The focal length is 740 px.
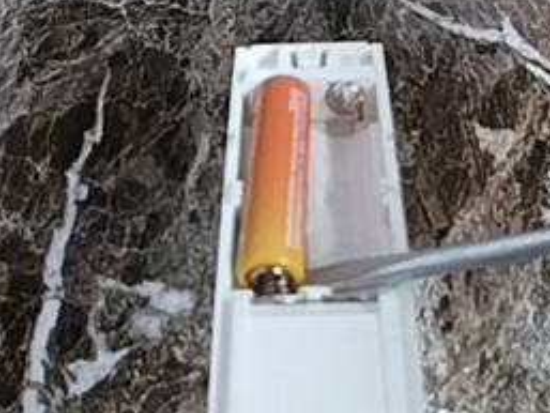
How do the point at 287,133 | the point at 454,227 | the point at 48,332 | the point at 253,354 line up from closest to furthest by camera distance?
the point at 253,354
the point at 287,133
the point at 48,332
the point at 454,227

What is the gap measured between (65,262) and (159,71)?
6.4 centimetres

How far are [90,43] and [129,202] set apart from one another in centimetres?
5.1

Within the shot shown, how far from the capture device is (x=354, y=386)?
0.311 feet

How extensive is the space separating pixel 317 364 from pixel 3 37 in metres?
0.165

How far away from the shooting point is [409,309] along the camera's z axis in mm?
102

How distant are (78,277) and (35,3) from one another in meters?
0.087

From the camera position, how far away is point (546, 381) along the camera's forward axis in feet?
0.711

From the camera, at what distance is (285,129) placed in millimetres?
123

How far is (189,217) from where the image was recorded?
21.1 cm

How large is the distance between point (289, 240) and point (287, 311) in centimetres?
1.2

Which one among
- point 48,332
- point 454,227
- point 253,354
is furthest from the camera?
point 454,227

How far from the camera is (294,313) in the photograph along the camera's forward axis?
102 millimetres

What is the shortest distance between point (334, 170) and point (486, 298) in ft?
0.379

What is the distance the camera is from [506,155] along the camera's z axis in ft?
0.760

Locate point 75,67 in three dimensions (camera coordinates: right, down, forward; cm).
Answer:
(-6.1, -4.2, 21.5)

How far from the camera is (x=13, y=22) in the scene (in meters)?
0.215

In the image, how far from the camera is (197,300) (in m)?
0.206

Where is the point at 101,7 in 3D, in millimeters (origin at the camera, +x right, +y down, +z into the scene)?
(-55, -62, 221)

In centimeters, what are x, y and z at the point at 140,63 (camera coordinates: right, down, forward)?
(-4.1, -4.3, 21.9)

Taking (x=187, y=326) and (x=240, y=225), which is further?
(x=187, y=326)

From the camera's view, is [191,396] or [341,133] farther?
[191,396]

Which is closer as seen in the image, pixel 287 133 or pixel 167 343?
pixel 287 133
